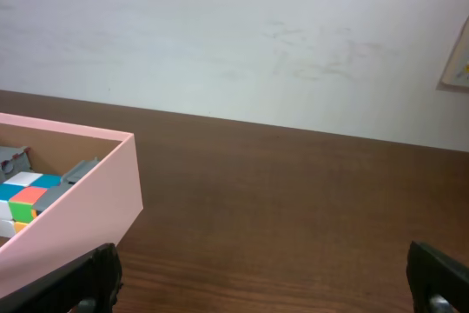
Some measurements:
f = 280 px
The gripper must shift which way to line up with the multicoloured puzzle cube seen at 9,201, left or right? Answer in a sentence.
To line up with the multicoloured puzzle cube seen at 9,201, the gripper must shift left.
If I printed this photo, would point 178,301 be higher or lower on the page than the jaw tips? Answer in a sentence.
In the photo, point 178,301 appears lower than the jaw tips.
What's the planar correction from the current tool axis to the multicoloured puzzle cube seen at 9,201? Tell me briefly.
Shift 23.6 cm left and 7.8 cm down.
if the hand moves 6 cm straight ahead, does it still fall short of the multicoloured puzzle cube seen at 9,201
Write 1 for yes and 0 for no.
1
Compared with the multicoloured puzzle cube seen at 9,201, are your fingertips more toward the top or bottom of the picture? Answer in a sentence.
The fingertips are closer to the bottom edge than the multicoloured puzzle cube seen at 9,201.
